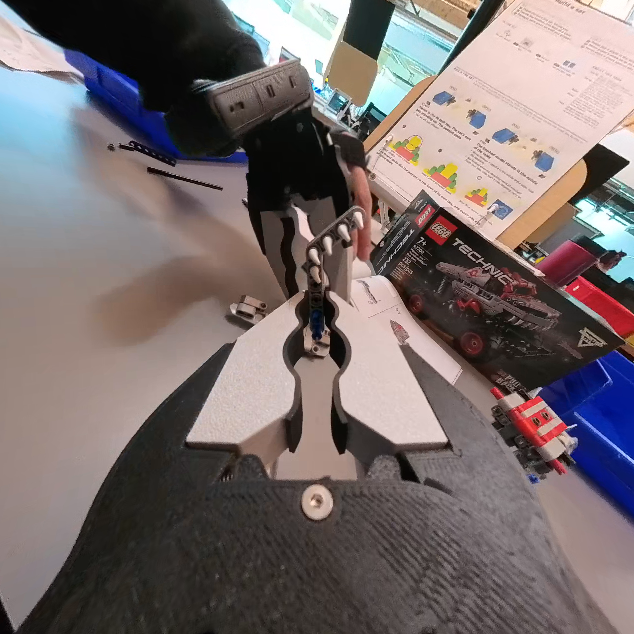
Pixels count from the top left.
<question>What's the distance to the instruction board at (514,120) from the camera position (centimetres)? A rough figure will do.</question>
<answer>45 centimetres</answer>
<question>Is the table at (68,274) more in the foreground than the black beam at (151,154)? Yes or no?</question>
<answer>yes</answer>
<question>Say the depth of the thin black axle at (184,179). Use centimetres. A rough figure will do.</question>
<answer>36 centimetres</answer>
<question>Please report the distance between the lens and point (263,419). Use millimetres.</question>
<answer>69 millimetres</answer>
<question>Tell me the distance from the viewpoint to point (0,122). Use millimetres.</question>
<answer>261 millimetres</answer>
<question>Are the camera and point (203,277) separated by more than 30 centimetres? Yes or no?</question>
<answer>no</answer>
